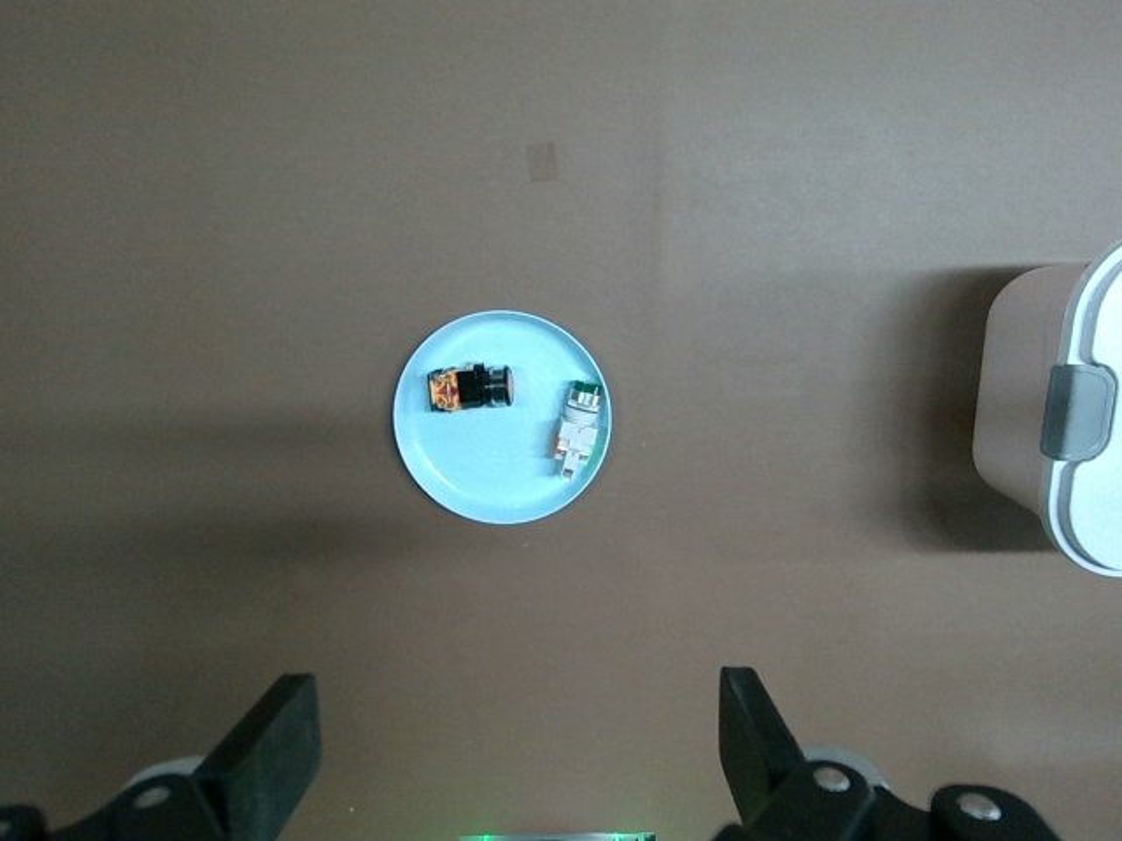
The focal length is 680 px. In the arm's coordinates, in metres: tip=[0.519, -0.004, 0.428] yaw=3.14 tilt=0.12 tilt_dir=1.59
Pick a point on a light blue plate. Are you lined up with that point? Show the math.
Light blue plate: at (484, 463)
Where the gripper would land: (553, 397)
Error right in the picture ≈ -0.061 m
Error up in the picture ≈ -0.056 m
Picture right, in the arm's axes = (cos(yaw), sin(yaw)) = (cos(3.14), sin(3.14)) = (-1.000, 0.002)
Picture up, in the arm's axes = (-sin(yaw), cos(yaw)) = (-0.002, -1.000)
Move = error right × picture right + error up × picture up = -0.061 × (-1.000, 0.002) + (-0.056) × (-0.002, -1.000) = (0.061, 0.056) m
New position = tip + move = (0.519, -0.004) + (0.061, 0.056) = (0.580, 0.052) m
Distance to move = √(0.061² + 0.056²) = 0.083 m
Lined up (within 0.02 m)? 0.083 ≥ 0.02, so no
